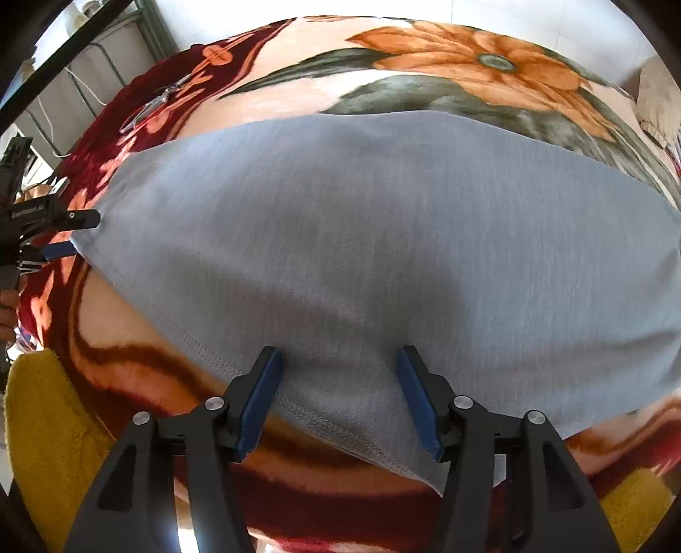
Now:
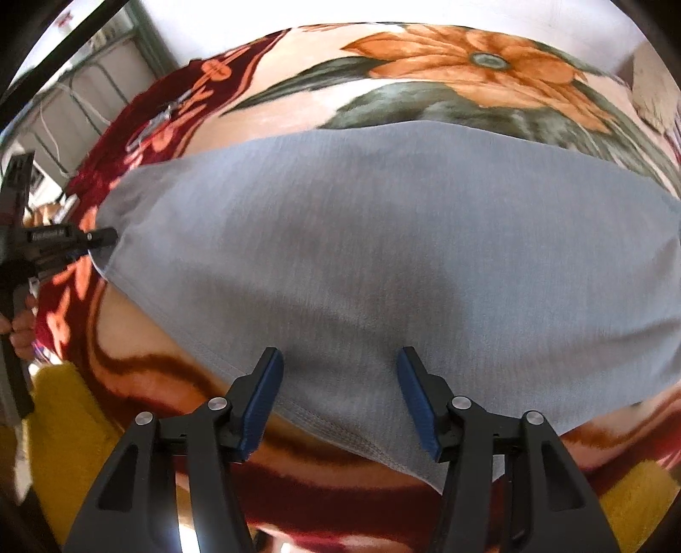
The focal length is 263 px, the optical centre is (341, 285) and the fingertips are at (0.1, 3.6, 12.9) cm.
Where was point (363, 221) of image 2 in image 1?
[365, 211]
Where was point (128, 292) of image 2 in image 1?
[111, 278]
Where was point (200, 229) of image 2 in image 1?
[190, 214]
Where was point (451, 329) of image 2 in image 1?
[453, 329]
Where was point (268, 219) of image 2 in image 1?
[262, 205]
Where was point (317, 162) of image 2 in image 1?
[317, 147]
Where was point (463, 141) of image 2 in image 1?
[471, 134]
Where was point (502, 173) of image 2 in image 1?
[506, 168]
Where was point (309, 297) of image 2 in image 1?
[306, 291]
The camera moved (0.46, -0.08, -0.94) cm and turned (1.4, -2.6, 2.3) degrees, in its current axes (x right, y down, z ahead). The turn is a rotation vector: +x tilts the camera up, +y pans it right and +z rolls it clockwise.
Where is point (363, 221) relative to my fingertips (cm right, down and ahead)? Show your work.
Same point in image 1: (365, 211)
Lens distortion: small
With the camera's turn undone = (365, 211) rotated by (-1.4, 2.6, -2.3) degrees = (374, 216)
Shift in x = 374 − 363 = 11 px
Pixels from centre = 374 − 341 = 33 px
Depth = (focal length × move right − pixels from centre × move ahead) ÷ shift = (263 × 0.46 − 33 × (-0.94)) ÷ 11 = (120.98 − (-31.02)) ÷ 11 = 152 ÷ 11 = 13.8 cm
Right of the camera = (x − centre x) × depth ÷ focal length = (363 − 341) × 13.8 ÷ 263 = 1.2 cm
Down from the camera = (y − centre y) × depth ÷ focal length = (221 − 285) × 13.8 ÷ 263 = -3.4 cm
Offset = (right, down, depth) − fingertips = (1.2, -3.4, 13.8) − (0.1, 3.6, 12.9) = (1.1, -7.0, 0.9) cm
Between the fingers? no
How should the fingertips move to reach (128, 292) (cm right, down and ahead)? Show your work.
Same point in image 1: (111, 278)
Lens distortion: too large to triangulate
Estimated depth ≈ 16.2 cm
Right of the camera ≈ -17.4 cm
Down from the camera ≈ 0.6 cm
Offset = (right, down, depth) − fingertips = (-17.4, 0.6, 16.2) − (0.1, 3.6, 12.9) = (-17.5, -3.0, 3.3) cm
Between the fingers? no
